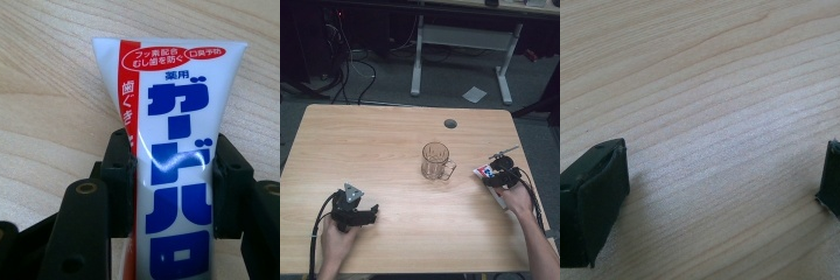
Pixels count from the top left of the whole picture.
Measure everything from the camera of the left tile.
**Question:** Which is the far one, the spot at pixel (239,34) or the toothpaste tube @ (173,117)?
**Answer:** The spot at pixel (239,34), I'd say.

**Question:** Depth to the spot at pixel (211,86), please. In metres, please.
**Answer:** That's 0.085 m.

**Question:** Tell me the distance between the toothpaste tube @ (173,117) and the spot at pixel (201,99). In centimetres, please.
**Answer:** roughly 1.2 cm

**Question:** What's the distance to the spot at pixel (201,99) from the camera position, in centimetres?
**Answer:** The spot at pixel (201,99) sits about 8.4 cm away.

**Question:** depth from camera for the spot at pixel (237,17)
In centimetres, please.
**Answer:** The camera is 12.8 cm from the spot at pixel (237,17).

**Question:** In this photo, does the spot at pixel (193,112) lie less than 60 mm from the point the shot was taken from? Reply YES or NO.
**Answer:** NO.

